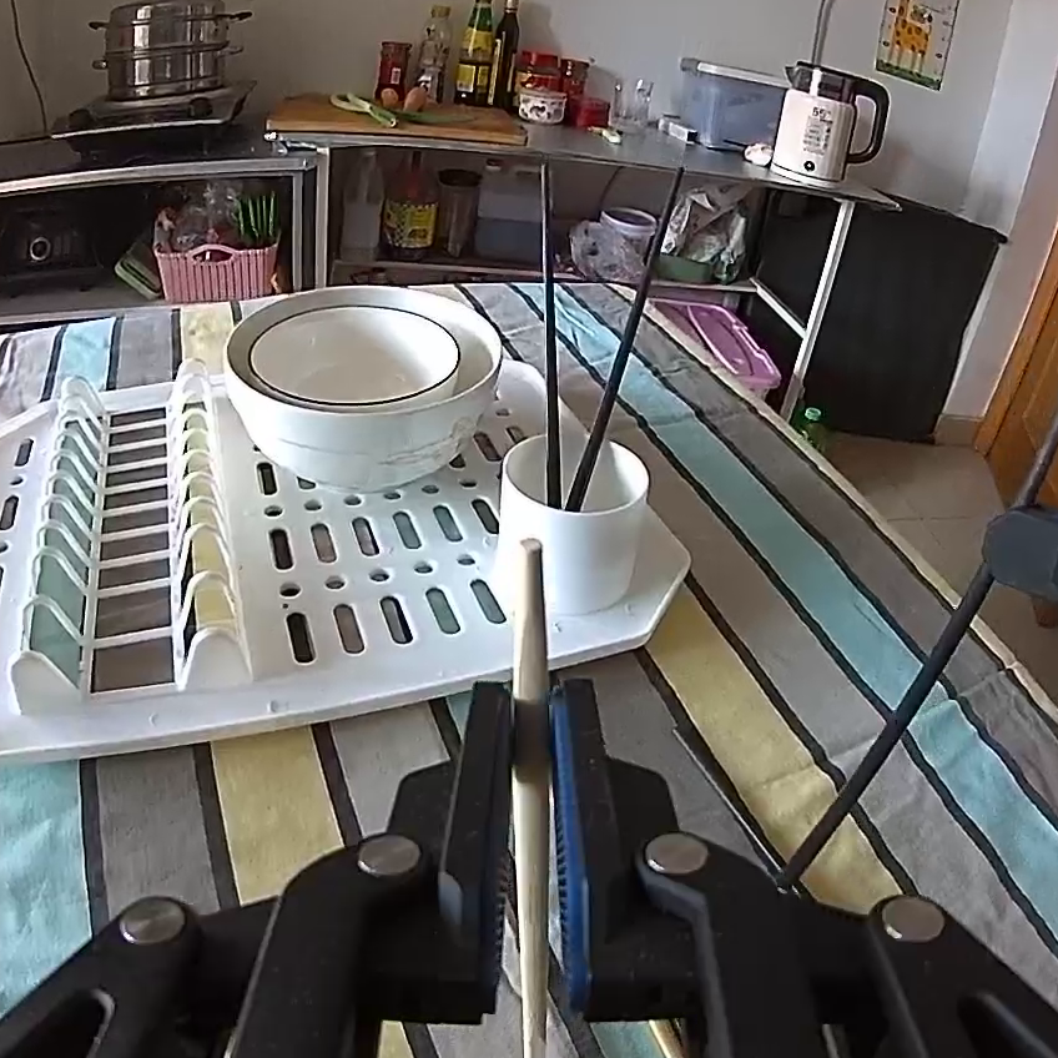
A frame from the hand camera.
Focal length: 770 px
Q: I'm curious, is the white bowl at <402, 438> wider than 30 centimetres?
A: No.
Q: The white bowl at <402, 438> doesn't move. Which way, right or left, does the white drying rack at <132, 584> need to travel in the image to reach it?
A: Right.
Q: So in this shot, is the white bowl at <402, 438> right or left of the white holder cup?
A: Left.
